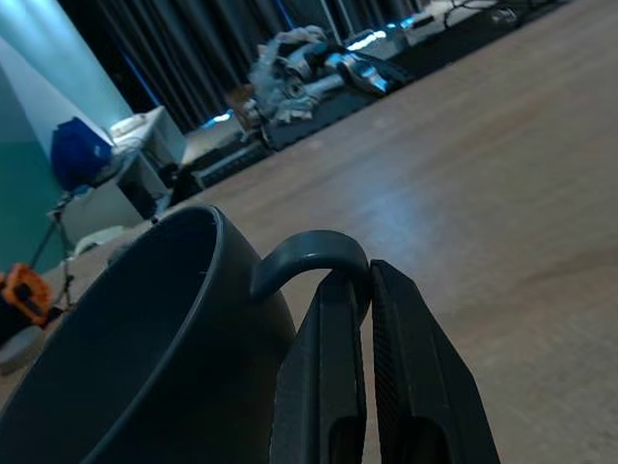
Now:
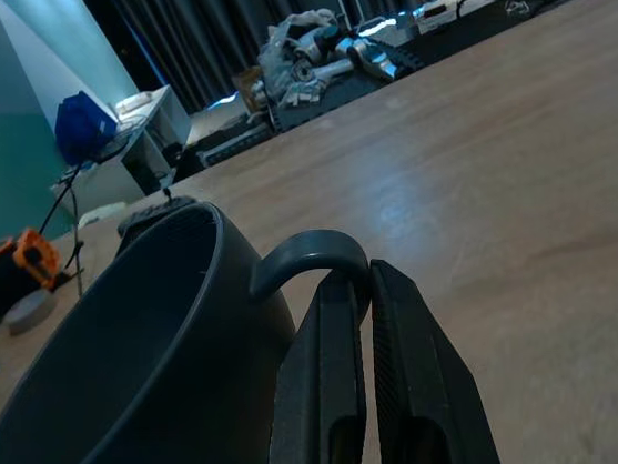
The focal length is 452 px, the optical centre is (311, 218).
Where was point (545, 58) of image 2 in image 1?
[529, 71]
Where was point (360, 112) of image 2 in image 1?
[348, 131]
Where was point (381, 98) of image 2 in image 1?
[370, 116]
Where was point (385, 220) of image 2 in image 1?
[374, 244]
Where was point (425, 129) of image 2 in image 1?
[412, 147]
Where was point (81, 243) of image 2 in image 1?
[71, 277]
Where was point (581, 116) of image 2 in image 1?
[566, 130]
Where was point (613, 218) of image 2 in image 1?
[600, 237]
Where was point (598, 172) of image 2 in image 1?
[585, 189]
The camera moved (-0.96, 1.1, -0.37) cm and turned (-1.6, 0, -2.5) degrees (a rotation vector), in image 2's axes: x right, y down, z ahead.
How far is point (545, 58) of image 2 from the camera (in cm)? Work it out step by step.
Match in image 1: (529, 71)
Lens distortion: small
With the camera's turn undone = (529, 71) rotated by (1.6, 0, 2.5) degrees = (538, 67)
Shift in y = 67 - 58 = 9 px, too small to triangulate
Estimated depth ≈ 48.3 cm
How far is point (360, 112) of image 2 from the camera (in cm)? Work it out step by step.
Match in image 1: (348, 131)
Lens distortion: small
With the camera's turn undone = (348, 131) rotated by (1.6, 0, 2.5) degrees = (352, 120)
Shift in x = 352 - 360 = -8 px, too small to triangulate
Estimated depth ≈ 56.6 cm
